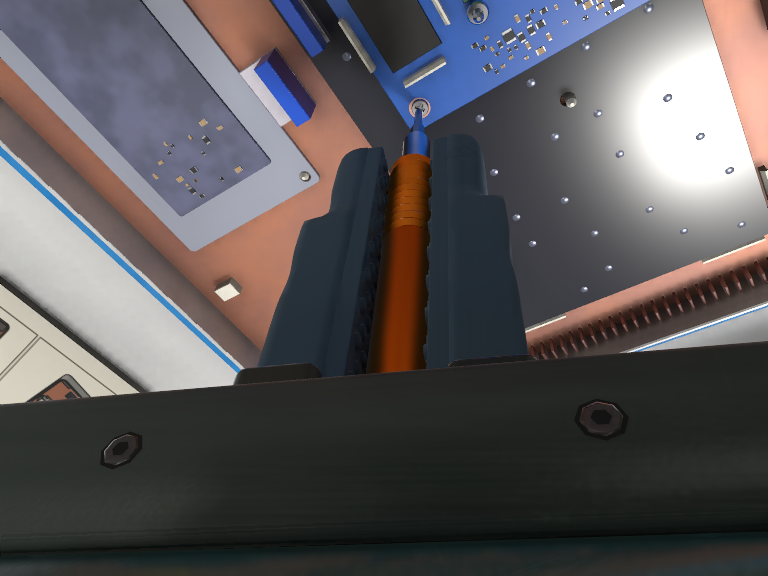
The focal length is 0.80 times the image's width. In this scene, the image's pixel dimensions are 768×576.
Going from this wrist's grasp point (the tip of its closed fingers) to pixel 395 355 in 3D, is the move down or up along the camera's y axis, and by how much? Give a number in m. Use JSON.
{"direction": "down", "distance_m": 0.037}

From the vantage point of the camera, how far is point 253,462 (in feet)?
0.21

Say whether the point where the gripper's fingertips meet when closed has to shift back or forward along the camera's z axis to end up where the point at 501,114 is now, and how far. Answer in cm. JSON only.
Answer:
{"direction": "forward", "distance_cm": 3.5}

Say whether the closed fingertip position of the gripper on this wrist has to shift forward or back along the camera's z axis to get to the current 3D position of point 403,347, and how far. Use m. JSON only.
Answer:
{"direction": "back", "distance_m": 0.053}

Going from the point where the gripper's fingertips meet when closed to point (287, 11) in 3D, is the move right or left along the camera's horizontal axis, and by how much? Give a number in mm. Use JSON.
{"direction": "left", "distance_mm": 33}

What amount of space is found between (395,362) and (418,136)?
8.2cm

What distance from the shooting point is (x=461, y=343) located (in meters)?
0.09

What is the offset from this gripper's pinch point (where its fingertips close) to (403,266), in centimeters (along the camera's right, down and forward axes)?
(-0.4, 2.3, -3.7)

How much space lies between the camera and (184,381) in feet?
0.97

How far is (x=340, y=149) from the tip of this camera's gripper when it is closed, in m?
0.06

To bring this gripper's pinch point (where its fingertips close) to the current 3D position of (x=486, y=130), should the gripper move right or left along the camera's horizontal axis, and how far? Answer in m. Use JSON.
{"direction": "right", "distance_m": 0.024}

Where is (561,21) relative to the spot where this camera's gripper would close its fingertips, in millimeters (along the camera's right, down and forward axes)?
(40, -45, 15)

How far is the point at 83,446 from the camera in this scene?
69 mm

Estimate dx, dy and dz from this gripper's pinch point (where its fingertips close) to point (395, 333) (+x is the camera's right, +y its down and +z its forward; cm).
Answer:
(-0.6, 3.4, -5.1)

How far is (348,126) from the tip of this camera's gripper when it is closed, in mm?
54

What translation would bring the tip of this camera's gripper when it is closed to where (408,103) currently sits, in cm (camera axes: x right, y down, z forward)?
(0.0, -2.8, 3.2)

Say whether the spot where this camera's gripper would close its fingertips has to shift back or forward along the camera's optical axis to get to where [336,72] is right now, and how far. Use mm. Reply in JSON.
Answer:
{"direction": "forward", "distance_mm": 31}

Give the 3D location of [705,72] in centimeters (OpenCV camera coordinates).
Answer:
(9.0, -6.0, 17.3)
